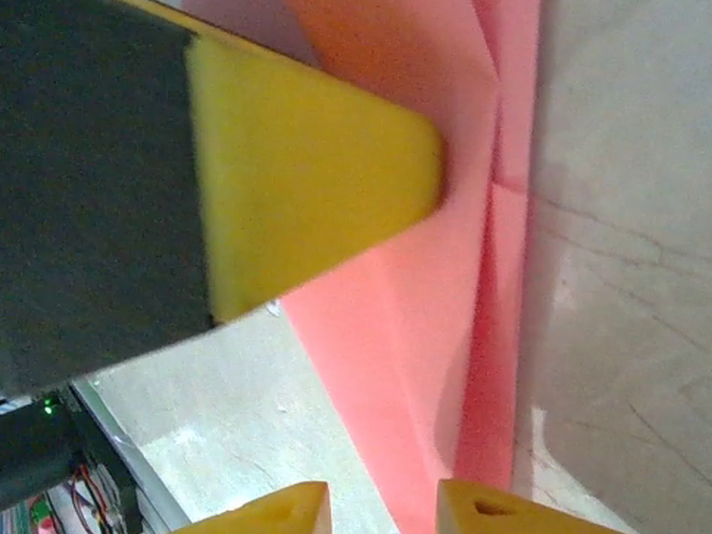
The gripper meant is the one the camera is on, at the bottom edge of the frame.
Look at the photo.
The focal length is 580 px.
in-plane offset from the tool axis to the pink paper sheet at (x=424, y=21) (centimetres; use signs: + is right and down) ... [1, -7]
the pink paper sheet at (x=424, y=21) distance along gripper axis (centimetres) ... 3
